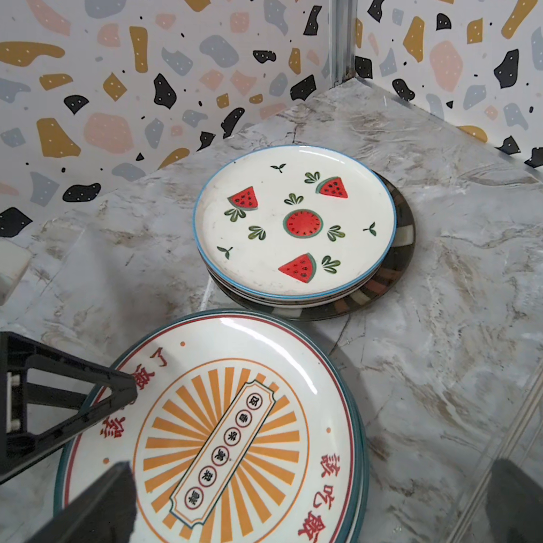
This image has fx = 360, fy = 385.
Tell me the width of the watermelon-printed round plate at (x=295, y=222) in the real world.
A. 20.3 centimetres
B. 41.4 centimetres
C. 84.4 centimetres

A

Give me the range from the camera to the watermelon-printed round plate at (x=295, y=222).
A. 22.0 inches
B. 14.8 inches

B

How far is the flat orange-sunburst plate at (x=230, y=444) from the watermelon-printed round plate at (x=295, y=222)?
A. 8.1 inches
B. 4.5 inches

A

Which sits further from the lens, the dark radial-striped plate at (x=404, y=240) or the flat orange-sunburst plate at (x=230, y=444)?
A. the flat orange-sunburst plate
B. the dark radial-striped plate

B

